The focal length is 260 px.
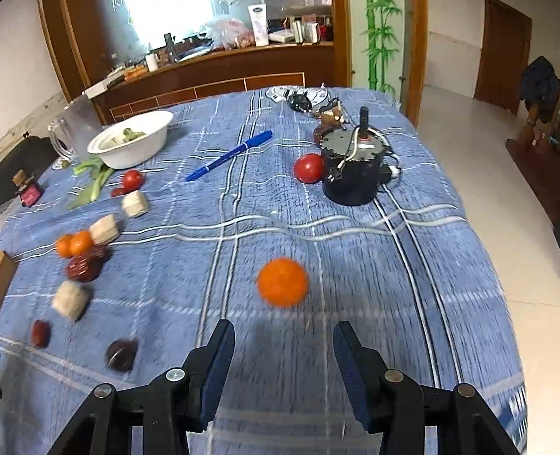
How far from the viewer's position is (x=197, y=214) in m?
0.249

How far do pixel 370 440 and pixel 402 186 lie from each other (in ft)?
0.709

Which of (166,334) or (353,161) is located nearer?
(166,334)

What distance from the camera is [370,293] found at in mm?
168

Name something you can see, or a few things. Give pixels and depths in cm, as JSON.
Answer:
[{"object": "lone orange", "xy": [282, 281], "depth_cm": 16.0}]

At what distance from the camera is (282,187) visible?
258 mm

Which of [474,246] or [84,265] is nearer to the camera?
[474,246]

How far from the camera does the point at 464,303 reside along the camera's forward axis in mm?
139

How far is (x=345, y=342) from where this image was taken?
0.092 meters

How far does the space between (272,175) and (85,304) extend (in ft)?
0.780

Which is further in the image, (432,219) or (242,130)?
(242,130)

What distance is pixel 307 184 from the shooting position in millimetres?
257

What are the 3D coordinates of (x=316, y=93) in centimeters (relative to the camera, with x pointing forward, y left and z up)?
(46.3, -7.2, 27.4)

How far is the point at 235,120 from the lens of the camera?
40.6 cm

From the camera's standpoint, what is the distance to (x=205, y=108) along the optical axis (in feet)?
1.545

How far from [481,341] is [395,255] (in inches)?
3.77

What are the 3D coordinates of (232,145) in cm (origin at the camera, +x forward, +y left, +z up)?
(34.3, 6.7, 11.7)

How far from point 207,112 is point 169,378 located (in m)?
0.491
